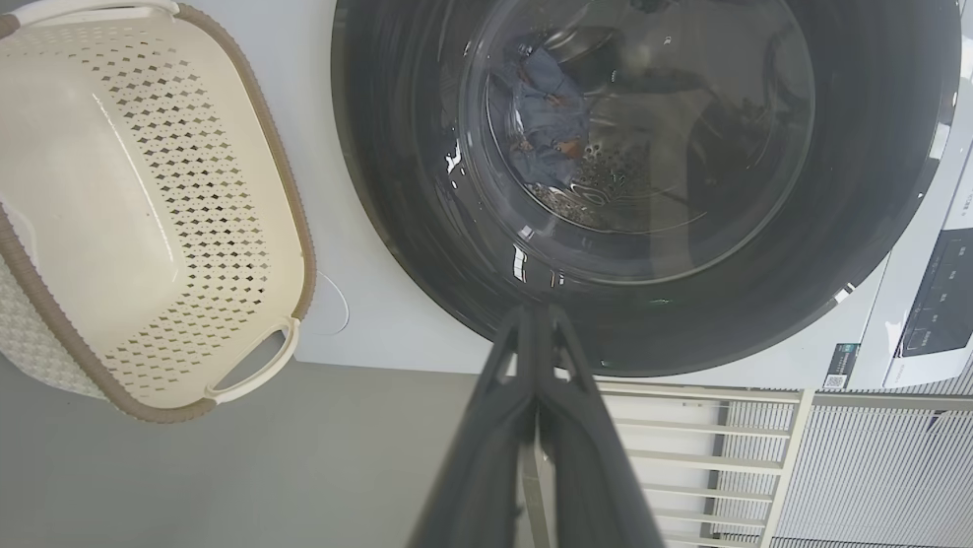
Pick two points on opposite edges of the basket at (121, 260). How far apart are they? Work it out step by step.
Real size ≈ 27.7 cm
Edges: (32, 4), (177, 420)
Apparent size = √((177 − 32)² + (420 − 4)²) = 441 px
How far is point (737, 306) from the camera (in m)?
0.422
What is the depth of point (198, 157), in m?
0.424
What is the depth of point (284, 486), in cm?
59.7
